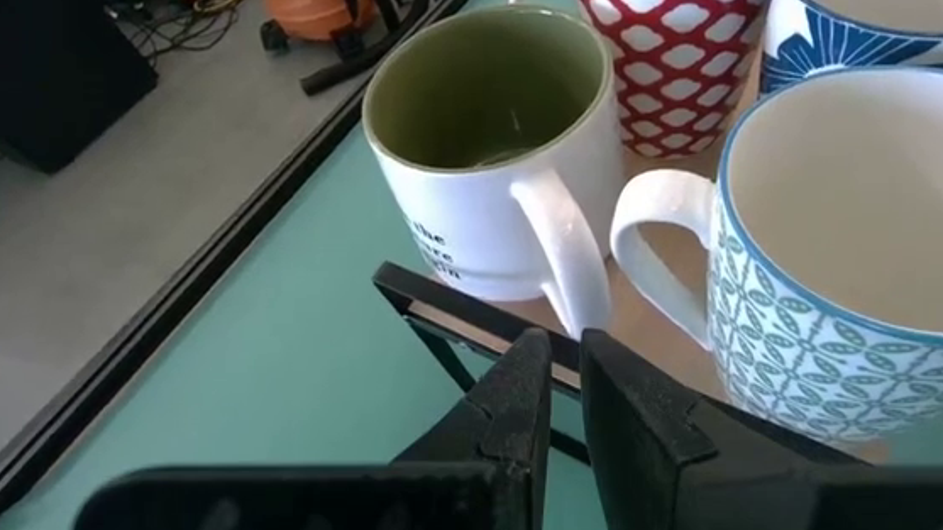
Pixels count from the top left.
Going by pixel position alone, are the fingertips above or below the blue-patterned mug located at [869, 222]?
below

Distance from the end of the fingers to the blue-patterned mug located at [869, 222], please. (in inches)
4.5

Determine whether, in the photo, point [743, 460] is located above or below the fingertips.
below

